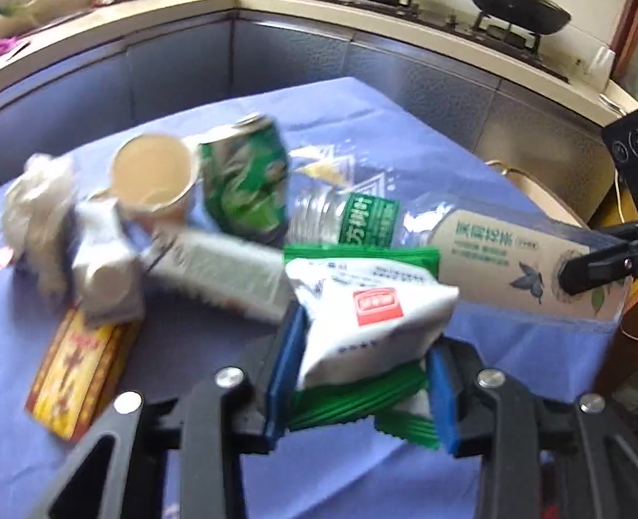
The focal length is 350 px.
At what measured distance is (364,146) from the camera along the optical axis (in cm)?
41.8

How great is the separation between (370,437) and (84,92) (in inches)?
31.11

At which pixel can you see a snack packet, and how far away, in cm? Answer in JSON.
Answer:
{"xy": [370, 321], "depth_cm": 8.5}

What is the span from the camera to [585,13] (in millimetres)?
665

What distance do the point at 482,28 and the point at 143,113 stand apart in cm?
98.1

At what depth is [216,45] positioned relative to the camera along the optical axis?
0.826m

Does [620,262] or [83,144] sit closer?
[620,262]

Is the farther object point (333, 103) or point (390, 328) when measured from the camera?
point (333, 103)

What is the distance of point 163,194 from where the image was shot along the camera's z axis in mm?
244

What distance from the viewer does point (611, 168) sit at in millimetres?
574

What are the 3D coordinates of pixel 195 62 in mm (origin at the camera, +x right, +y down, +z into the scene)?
(-355, -525, 796)

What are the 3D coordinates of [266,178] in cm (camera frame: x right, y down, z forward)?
(-4.3, -6.4, 27.3)

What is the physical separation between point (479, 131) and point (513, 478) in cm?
82.4

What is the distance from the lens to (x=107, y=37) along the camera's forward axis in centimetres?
51.9

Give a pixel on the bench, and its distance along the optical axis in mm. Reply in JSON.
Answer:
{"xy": [354, 507], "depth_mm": 180}

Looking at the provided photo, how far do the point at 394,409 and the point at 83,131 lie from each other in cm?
81.2

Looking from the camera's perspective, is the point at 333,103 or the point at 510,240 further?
the point at 333,103

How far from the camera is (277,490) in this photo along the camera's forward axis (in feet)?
0.607

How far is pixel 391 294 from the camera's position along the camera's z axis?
9.2cm
